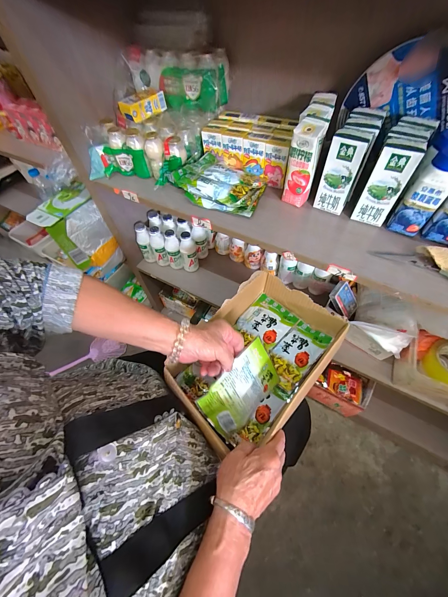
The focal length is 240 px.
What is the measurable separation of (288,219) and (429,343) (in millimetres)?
417

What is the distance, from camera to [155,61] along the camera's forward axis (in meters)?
0.488

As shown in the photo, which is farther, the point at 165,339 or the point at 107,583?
the point at 165,339

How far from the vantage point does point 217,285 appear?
0.800 metres

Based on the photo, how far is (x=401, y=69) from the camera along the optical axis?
361mm

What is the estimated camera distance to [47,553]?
160mm

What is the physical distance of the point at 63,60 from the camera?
1.470ft

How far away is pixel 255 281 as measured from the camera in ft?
1.694

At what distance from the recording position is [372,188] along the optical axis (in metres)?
0.404

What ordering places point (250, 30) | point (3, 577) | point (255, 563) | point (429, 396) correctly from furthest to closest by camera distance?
1. point (255, 563)
2. point (429, 396)
3. point (250, 30)
4. point (3, 577)

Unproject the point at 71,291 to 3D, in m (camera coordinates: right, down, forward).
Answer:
(-0.188, -0.008, 0.301)

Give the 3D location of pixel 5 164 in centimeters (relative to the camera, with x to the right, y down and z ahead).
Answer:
(-92.8, -57.2, 103.9)

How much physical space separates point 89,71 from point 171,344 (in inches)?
22.14

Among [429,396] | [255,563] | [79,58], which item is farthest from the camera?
[255,563]

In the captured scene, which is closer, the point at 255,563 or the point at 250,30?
the point at 250,30

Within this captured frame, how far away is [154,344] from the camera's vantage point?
338mm

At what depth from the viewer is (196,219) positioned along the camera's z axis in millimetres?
492

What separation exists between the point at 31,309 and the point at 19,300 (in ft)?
0.057

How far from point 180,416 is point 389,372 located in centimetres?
54.0

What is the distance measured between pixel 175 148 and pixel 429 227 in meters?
0.477

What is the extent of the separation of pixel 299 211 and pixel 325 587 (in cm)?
104.5

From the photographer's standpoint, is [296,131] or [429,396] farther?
[429,396]

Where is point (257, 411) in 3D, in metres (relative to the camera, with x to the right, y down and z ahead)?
(0.058, 0.196, 0.422)
